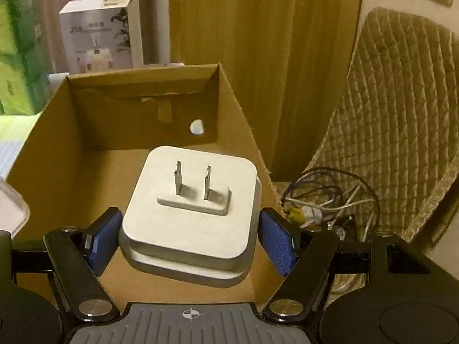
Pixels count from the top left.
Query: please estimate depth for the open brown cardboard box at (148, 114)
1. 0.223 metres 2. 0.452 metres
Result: 2
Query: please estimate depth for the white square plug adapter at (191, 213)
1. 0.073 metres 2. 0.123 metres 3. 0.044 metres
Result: 2
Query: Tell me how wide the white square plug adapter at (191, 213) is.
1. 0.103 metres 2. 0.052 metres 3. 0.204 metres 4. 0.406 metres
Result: 2
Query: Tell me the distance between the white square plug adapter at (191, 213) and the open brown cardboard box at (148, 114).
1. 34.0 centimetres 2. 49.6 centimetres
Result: 1
